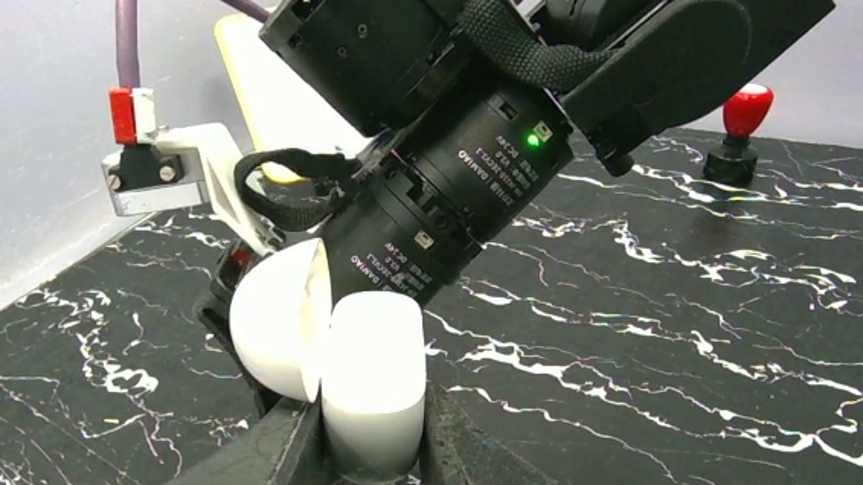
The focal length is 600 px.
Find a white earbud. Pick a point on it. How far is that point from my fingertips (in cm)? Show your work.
Where the fingertips would meet: pixel (375, 396), depth ≈ 14.9 cm
White earbud: pixel (374, 372), depth ≈ 11.8 cm
Ahead = object depth - fingertip depth = 11.8 - 14.9 = -3.1 cm
Right of the fingertips ≈ 0.0 cm
Down from the fingertips ≈ -0.8 cm
Straight-line distance = √(ahead² + right² + down²) = √((-3.1)² + 0.0² + (-0.8)²) = 3.2 cm
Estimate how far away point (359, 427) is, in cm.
11.3
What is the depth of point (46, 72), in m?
0.515
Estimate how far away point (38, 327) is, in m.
0.475
